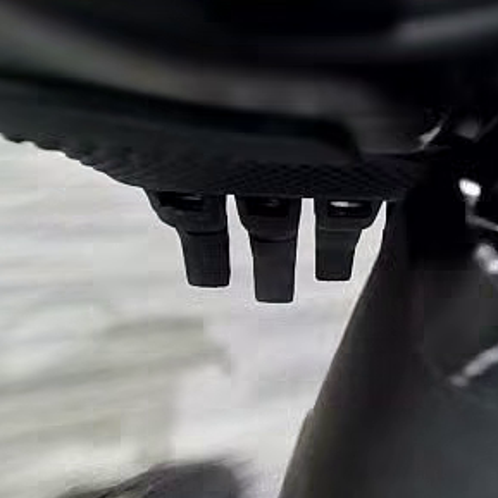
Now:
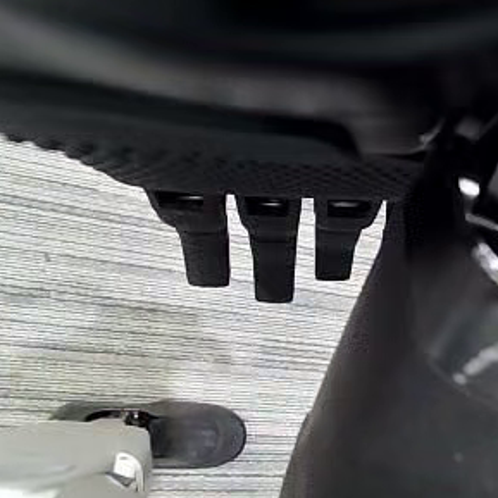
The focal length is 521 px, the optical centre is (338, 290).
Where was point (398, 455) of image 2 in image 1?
on the gripper
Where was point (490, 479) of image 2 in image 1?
on the gripper
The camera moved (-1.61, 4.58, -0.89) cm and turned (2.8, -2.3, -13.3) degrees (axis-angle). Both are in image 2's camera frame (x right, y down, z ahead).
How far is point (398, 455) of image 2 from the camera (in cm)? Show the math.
In image 1: it moves with the camera, so can't triangulate
Depth ≈ 8.4 cm
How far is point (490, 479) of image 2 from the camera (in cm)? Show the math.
In image 1: it moves with the camera, so can't triangulate
Depth ≈ 7.8 cm
